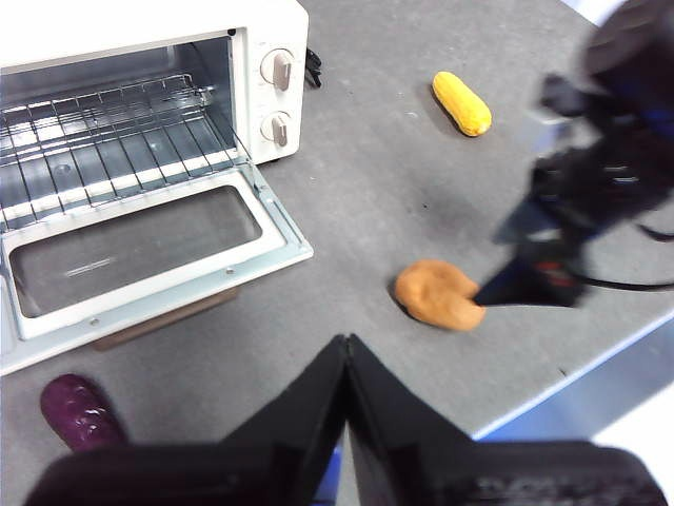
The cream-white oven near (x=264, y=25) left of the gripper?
yep
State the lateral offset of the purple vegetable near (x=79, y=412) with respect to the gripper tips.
209 mm left or so.
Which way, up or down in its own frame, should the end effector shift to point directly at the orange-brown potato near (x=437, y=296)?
It's down in the gripper's frame.
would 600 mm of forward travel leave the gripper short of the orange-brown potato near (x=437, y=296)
nope
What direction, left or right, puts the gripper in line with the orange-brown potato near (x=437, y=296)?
I'm going with right.
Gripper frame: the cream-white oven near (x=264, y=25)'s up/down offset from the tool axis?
The cream-white oven near (x=264, y=25) is 112 mm up.
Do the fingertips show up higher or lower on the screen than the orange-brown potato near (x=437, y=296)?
In the picture, the fingertips appear lower than the orange-brown potato near (x=437, y=296).
